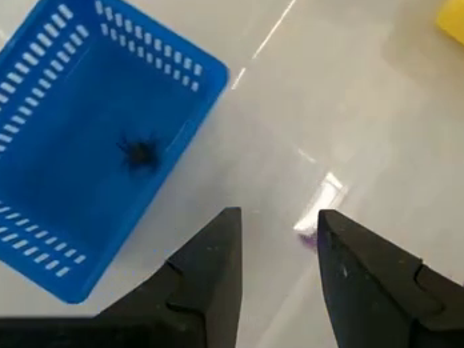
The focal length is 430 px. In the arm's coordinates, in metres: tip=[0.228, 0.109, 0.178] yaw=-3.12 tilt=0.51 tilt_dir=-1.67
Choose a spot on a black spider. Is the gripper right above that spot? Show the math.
Black spider: pixel (139, 150)
Where the gripper would land: (241, 222)
Error right in the image ~ -0.068 m
Error up in the image ~ 0.048 m
Image right, in the arm's axes = (cos(yaw), sin(yaw)) = (cos(-3.12), sin(-3.12)) = (-1.000, -0.022)
Image up, in the arm's axes = (-sin(yaw), cos(yaw)) = (0.022, -1.000)
Move = error right * image right + error up * image up = -0.068 * (-1.000, -0.022) + 0.048 * (0.022, -1.000) = (0.069, -0.047) m
Target = tip + move = (0.228, 0.109) + (0.069, -0.047) = (0.297, 0.062) m
Distance to move = sqrt(0.069**2 + (-0.047)**2) = 0.083 m
Lined up (within 0.02 m)? 0.083 >= 0.02, so no
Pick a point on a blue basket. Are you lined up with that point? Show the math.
Blue basket: pixel (95, 80)
Where the gripper would land: (241, 222)
Error right in the image ~ -0.099 m
Error up in the image ~ 0.095 m
Image right, in the arm's axes = (cos(yaw), sin(yaw)) = (cos(-3.12), sin(-3.12)) = (-1.000, -0.022)
Image up, in the arm's axes = (-sin(yaw), cos(yaw)) = (0.022, -1.000)
Move = error right * image right + error up * image up = -0.099 * (-1.000, -0.022) + 0.095 * (0.022, -1.000) = (0.101, -0.093) m
Target = tip + move = (0.228, 0.109) + (0.101, -0.093) = (0.329, 0.016) m
Distance to move = sqrt(0.101**2 + (-0.093)**2) = 0.137 m
Lined up (within 0.02 m)? 0.137 >= 0.02, so no
